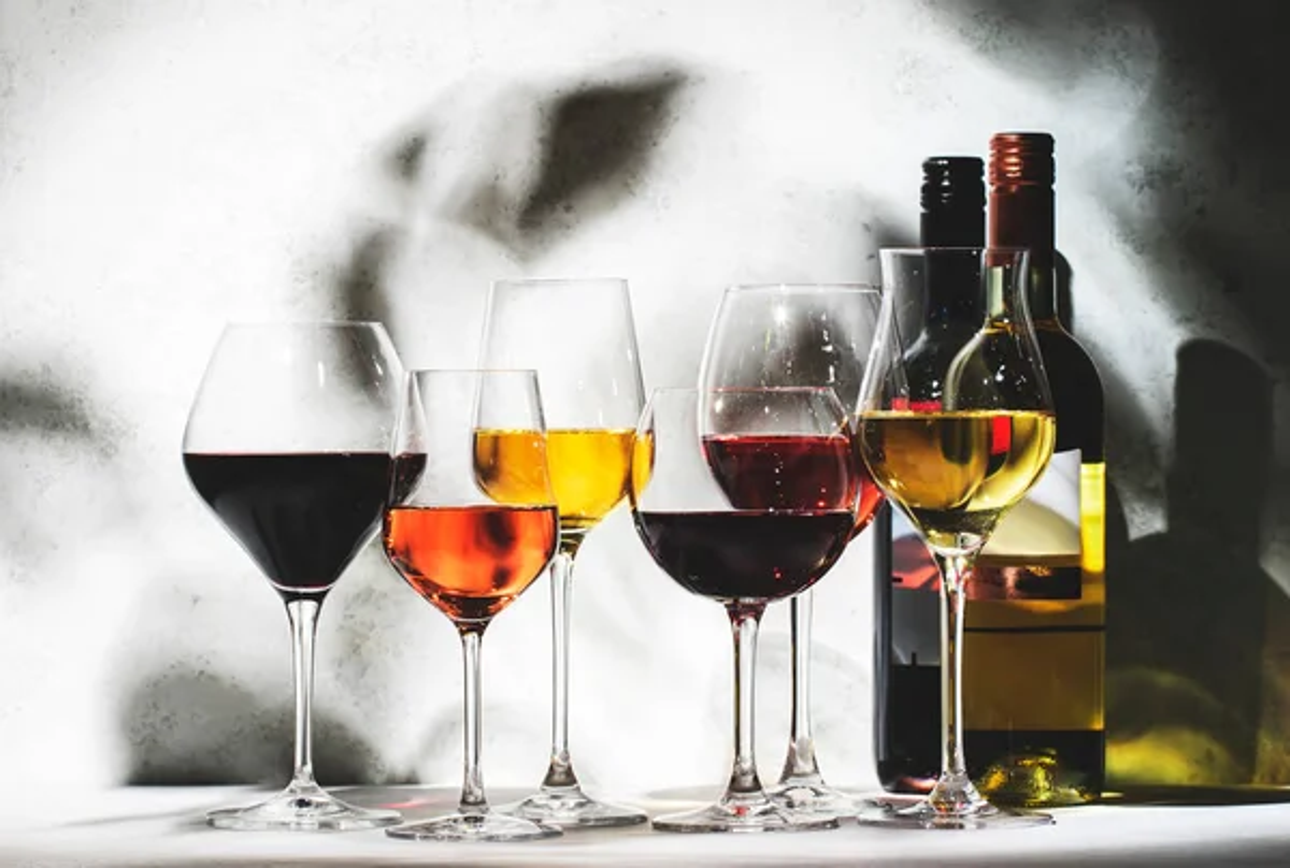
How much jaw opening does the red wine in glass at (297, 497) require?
7.9 cm
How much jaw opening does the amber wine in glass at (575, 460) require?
6.6 cm
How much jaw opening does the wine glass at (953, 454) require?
7.7 cm
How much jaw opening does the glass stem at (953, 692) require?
0.8 cm
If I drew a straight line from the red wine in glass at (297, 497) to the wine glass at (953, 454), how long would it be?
27.6 cm
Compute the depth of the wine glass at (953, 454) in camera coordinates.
135.0 cm
